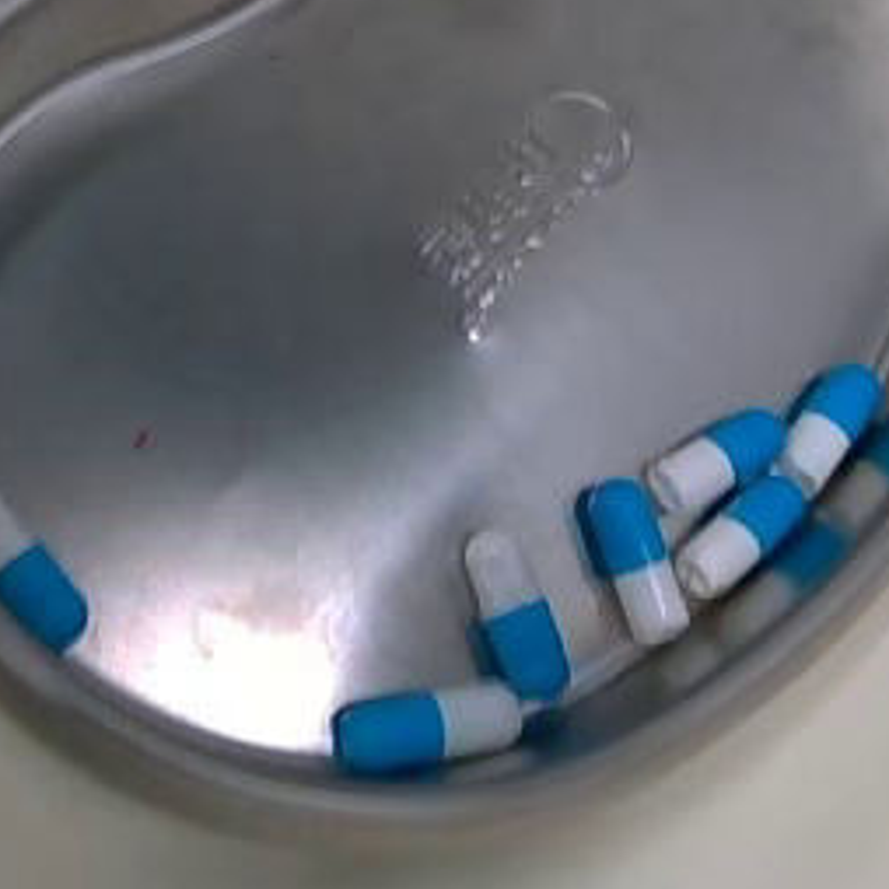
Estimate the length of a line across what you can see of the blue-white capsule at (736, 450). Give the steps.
Physical size ≈ 2.0 cm
Edge pixels: (656, 499), (783, 423)
Apparent size = sqrt((783 - 656)^2 + (499 - 423)^2) = 148 px
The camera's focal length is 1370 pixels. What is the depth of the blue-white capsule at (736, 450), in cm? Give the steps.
Depth = focal length * physical size / apparent size = 1370 * 2.0 / 148 = 18.5 cm
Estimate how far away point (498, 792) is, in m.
0.139
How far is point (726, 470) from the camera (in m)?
0.172
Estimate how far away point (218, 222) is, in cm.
17.1
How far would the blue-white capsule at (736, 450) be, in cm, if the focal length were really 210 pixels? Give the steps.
Depth = focal length * physical size / apparent size = 210 * 2.0 / 148 = 2.8 cm
